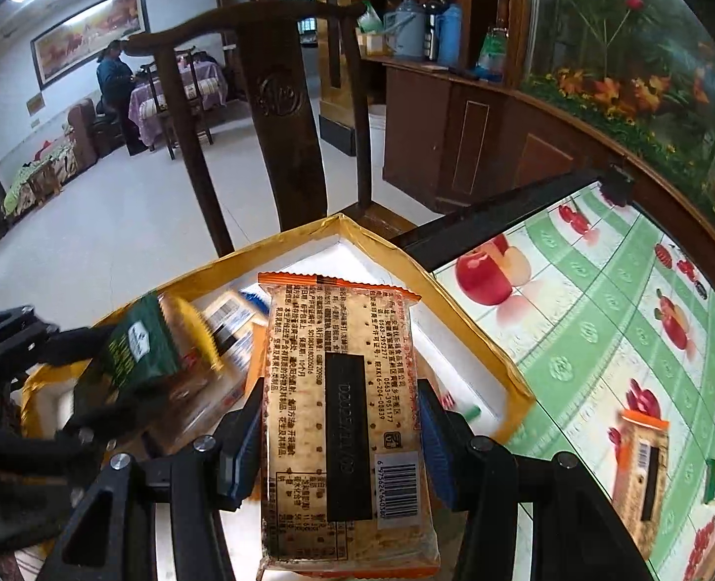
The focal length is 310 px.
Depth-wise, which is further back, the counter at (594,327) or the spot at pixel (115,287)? the spot at pixel (115,287)
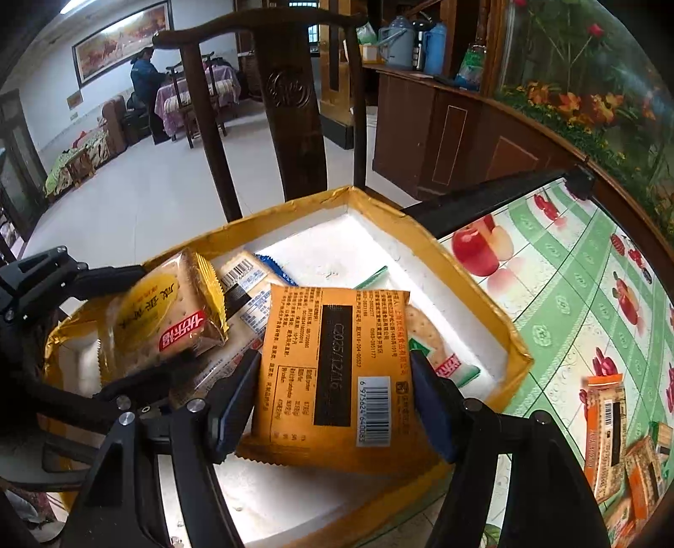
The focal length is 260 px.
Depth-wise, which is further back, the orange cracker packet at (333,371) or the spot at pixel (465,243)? the spot at pixel (465,243)
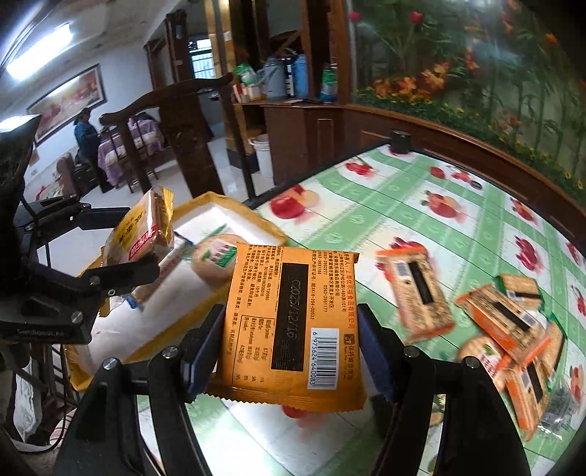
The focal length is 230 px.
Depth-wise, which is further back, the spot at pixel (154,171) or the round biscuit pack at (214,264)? the spot at pixel (154,171)
